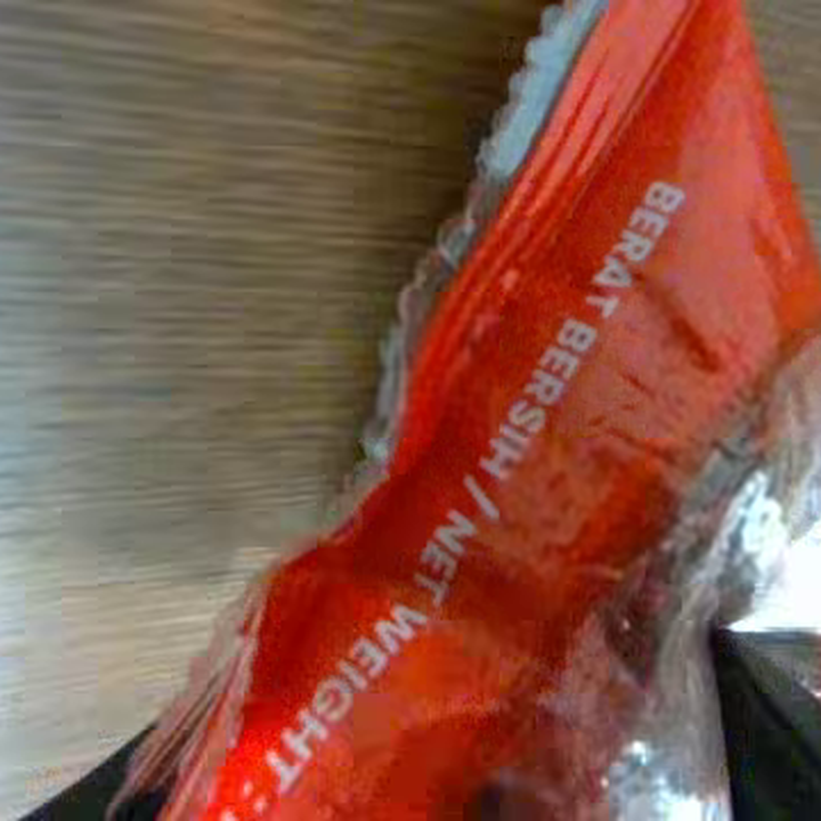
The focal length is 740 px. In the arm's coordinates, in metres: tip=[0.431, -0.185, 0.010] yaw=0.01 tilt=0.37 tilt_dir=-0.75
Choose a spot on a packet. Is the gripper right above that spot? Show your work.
Packet: at (566, 457)
Where the gripper would land: (459, 554)
Gap right in the image ≈ 0.006 m
Gap up in the image ≈ 0.037 m
Image right, in the arm's axes = (cos(yaw), sin(yaw)) = (cos(0.01), sin(0.01)) = (1.000, 0.010)
Image up, in the arm's axes = (-sin(yaw), cos(yaw)) = (-0.010, 1.000)
Move = gap right * image right + gap up * image up = 0.006 * (1.000, 0.010) + 0.037 * (-0.010, 1.000) = (0.006, 0.037) m
New position = tip + move = (0.431, -0.185) + (0.006, 0.037) = (0.437, -0.148) m
Distance to move = sqrt(0.006^2 + 0.037^2) = 0.037 m
Lined up (within 0.02 m)? 0.037 >= 0.02, so no
